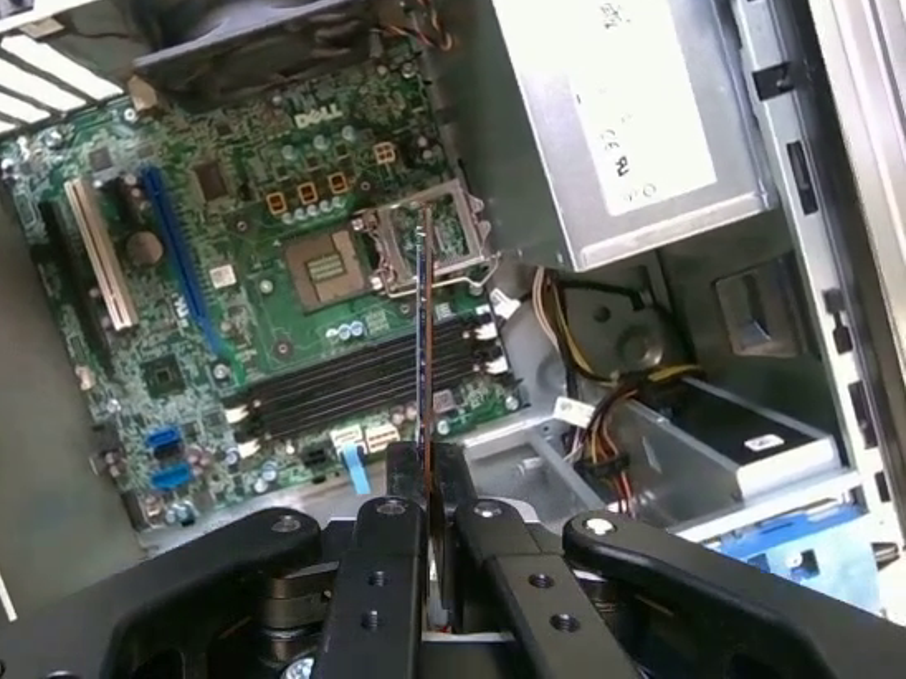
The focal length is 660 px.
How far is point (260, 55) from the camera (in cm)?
26.9
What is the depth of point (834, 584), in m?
0.24
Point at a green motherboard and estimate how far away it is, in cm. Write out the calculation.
Location: (224, 250)
Edges: (66, 339), (479, 208)
Apparent size = √((479 - 66)² + (339 - 208)²) = 433 px
True size ≈ 24.7 cm
Depth = focal length × true size / apparent size = 660 × 24.7 / 433 = 37.6 cm
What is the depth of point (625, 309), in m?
0.40
